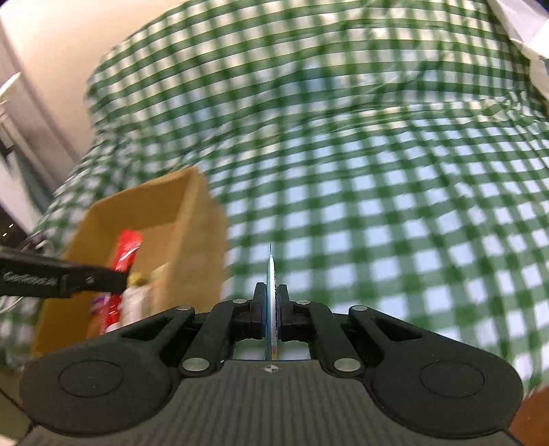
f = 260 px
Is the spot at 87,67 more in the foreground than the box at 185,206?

no

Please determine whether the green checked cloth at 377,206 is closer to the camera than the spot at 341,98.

yes

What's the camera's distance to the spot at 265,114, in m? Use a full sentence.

The distance from the camera to the spot at 265,114 is 0.58 metres.

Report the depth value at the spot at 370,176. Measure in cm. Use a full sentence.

The spot at 370,176 is at a depth of 42 centimetres.

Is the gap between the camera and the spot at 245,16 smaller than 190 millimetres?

no

